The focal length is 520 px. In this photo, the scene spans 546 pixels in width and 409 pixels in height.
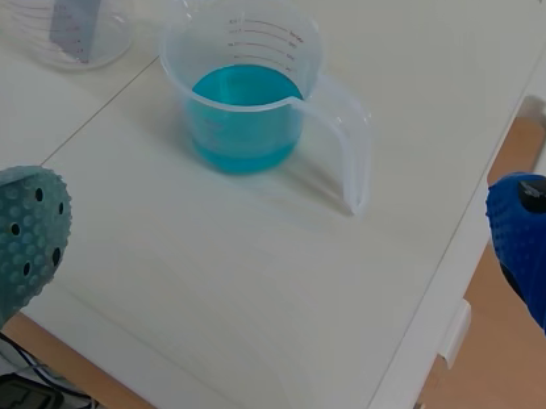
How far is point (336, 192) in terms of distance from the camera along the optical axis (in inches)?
13.58

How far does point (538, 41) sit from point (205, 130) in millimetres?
302

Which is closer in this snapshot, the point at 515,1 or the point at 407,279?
the point at 407,279

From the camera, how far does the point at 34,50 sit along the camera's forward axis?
0.38m

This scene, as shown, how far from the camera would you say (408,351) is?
11.61 inches

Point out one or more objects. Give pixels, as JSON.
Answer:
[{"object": "blue beaker", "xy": [242, 82]}]

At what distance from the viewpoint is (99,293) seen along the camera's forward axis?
0.31 metres

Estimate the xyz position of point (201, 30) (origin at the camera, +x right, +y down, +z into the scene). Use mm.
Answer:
(-44, -108, 321)

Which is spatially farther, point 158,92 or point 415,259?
point 158,92

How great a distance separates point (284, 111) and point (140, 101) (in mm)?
140

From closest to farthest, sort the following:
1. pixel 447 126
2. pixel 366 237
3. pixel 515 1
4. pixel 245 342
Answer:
pixel 245 342 < pixel 366 237 < pixel 447 126 < pixel 515 1

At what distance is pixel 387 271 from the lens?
31.8 cm

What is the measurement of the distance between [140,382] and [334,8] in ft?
1.05

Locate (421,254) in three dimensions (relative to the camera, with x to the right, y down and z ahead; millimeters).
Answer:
(95, 32, 323)

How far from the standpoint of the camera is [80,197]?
0.34 m

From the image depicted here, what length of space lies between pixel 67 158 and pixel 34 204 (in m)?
0.27

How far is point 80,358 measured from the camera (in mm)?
299

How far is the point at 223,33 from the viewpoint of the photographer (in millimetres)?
329
